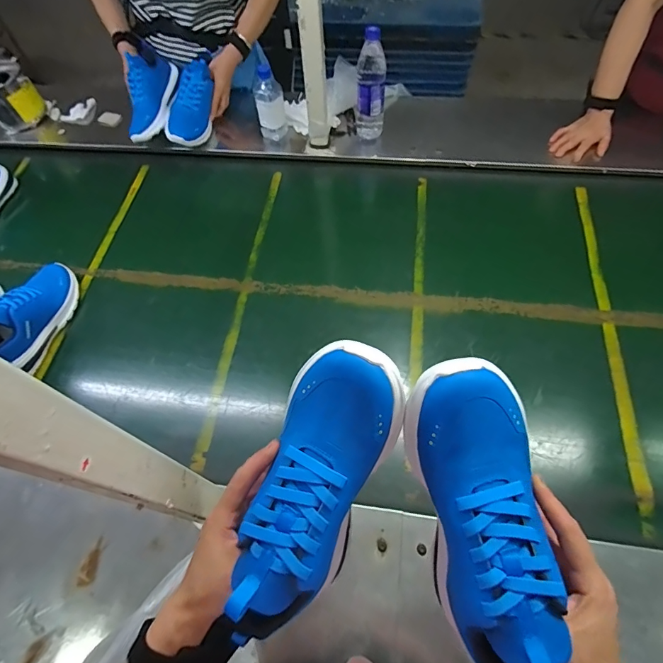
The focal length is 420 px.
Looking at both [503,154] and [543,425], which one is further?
[503,154]

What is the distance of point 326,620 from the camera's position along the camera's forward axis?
0.556m

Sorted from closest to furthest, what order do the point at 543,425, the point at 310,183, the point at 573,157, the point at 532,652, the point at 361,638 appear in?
the point at 532,652 → the point at 361,638 → the point at 543,425 → the point at 573,157 → the point at 310,183

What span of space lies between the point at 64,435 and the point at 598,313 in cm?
86.9

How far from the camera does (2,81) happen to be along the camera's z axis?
3.722ft

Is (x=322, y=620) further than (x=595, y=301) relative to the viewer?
No

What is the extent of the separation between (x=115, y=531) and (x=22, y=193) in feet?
3.156

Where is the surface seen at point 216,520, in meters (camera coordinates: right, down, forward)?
(-0.096, 0.158, 0.347)

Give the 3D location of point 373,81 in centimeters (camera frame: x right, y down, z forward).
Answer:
(9.6, -57.1, 94.9)

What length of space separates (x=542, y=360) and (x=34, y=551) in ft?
2.892

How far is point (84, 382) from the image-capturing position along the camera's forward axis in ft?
2.586

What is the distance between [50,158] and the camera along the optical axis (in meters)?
1.191

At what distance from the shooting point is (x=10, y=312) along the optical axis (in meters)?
0.760

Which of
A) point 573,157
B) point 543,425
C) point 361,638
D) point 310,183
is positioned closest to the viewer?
point 361,638

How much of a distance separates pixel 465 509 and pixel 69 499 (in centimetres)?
63.5

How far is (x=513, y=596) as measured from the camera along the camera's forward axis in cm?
27.2

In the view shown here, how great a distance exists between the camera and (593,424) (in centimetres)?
69.1

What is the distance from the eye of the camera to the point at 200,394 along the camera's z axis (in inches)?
29.71

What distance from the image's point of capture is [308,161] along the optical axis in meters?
1.111

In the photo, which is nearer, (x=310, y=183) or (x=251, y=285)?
(x=251, y=285)

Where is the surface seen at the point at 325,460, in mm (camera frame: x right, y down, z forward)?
(-4, 94, 304)

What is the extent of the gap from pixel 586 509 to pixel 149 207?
1113 millimetres

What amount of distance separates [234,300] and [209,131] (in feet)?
1.706
